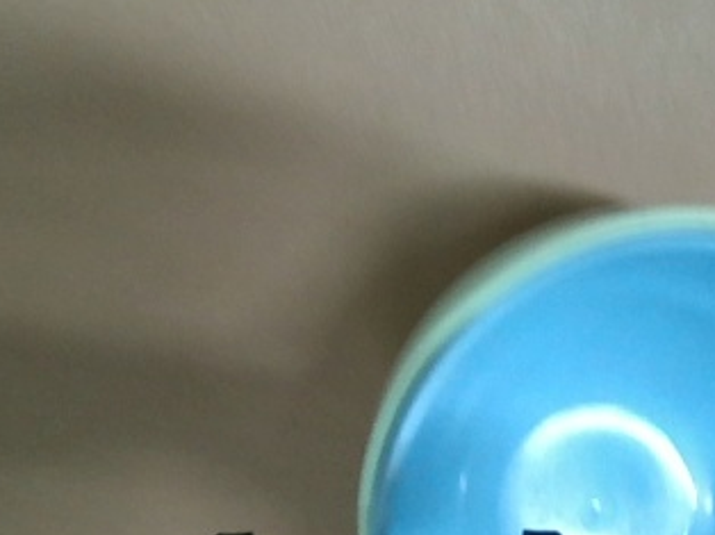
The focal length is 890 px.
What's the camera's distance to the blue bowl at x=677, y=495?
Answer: 22.9 centimetres
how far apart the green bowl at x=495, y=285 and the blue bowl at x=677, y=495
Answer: 9.5 centimetres
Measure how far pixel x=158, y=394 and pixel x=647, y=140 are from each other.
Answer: 14.4 centimetres
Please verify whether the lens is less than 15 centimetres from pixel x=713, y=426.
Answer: no
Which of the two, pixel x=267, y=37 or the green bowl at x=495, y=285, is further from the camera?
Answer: pixel x=267, y=37
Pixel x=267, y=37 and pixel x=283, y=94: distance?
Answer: 1.4 centimetres
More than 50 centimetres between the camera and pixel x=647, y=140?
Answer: no
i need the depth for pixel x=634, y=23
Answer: 21.6 centimetres
